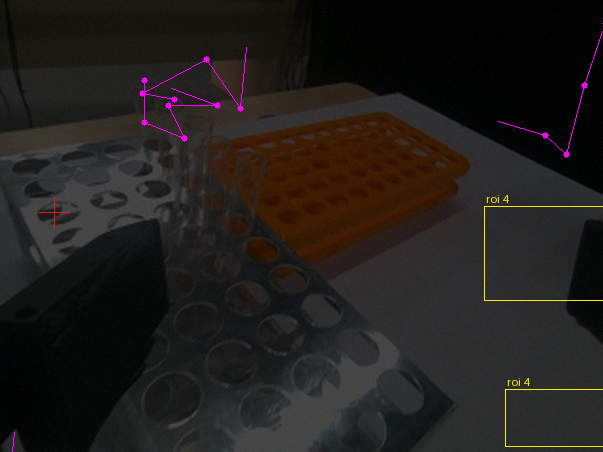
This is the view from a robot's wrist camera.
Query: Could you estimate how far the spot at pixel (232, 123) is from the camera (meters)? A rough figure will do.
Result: The camera is 0.52 meters from the spot at pixel (232, 123).
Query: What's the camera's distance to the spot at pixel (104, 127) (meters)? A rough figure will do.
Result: 0.46 meters from the camera.
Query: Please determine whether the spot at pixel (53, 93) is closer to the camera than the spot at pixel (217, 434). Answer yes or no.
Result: no
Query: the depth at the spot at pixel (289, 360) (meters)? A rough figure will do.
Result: Approximately 0.16 meters.
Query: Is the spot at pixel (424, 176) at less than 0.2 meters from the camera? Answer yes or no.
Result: no
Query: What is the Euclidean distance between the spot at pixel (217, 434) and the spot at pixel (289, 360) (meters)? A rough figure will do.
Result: Close to 0.04 meters.
